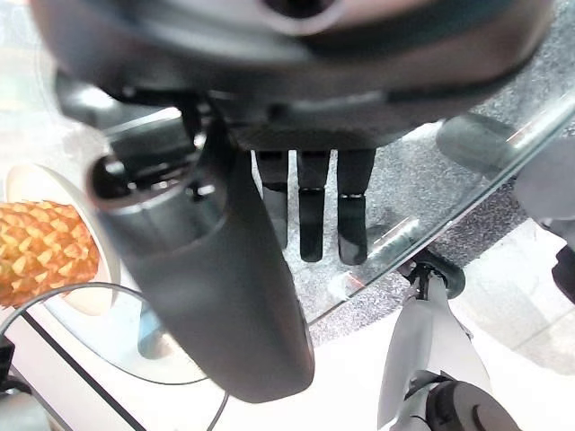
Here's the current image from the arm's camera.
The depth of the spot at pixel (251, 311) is 6.5 centimeters.
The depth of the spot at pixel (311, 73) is 5.0 centimeters.
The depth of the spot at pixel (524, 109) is 18.7 centimeters.
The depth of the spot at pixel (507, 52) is 4.7 centimeters.
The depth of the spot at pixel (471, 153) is 20.2 centimeters.
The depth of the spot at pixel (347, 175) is 13.1 centimeters.
